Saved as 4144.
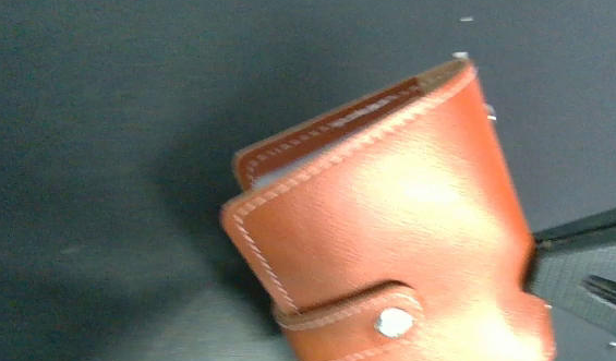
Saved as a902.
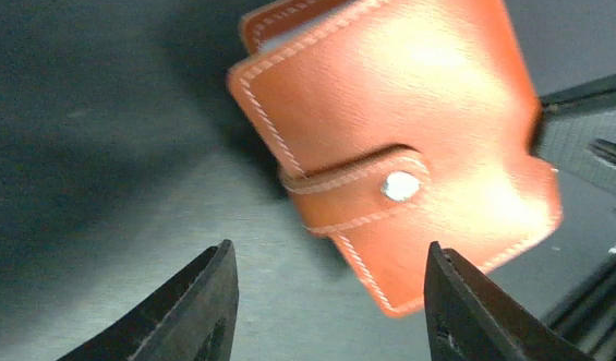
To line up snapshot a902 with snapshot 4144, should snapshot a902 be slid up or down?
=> down
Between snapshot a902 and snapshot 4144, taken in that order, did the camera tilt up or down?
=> up
